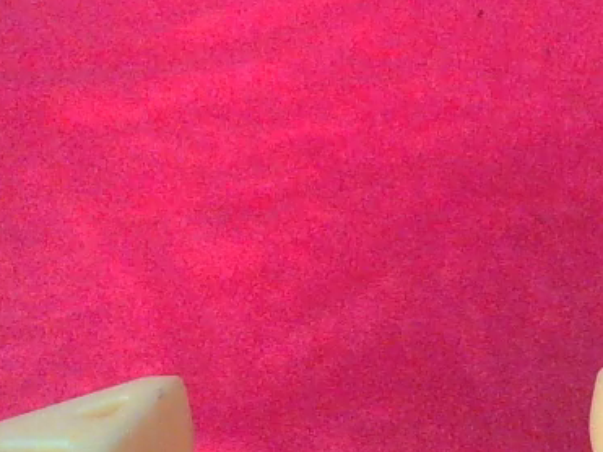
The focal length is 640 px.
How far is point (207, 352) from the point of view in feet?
0.633

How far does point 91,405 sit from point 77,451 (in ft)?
0.043

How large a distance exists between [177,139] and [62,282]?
0.060 meters

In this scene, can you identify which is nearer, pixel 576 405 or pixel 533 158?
pixel 576 405

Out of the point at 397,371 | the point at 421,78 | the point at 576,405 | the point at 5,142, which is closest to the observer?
the point at 576,405

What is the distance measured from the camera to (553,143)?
16.9 centimetres

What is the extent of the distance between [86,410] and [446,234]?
4.42 inches

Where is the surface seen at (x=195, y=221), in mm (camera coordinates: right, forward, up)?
(-33, 211, 2)

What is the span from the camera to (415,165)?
0.184 m

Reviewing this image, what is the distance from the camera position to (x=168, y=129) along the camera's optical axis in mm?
229

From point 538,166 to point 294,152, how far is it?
76mm

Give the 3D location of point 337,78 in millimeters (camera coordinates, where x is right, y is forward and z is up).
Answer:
(12, 206, 49)

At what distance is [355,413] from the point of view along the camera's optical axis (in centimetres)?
16.9

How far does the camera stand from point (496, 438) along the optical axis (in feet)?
0.498

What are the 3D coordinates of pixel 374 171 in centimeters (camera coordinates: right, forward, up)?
(2.2, 18.9, 1.6)

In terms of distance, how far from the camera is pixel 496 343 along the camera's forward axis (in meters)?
0.159

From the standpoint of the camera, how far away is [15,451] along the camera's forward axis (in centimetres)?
7.9

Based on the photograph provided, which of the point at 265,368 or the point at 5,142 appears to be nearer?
the point at 265,368

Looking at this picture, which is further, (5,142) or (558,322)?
(5,142)

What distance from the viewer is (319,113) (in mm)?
205

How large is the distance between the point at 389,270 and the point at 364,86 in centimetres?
6.2

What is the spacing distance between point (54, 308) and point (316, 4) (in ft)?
0.444

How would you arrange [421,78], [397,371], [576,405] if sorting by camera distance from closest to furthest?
[576,405] < [397,371] < [421,78]
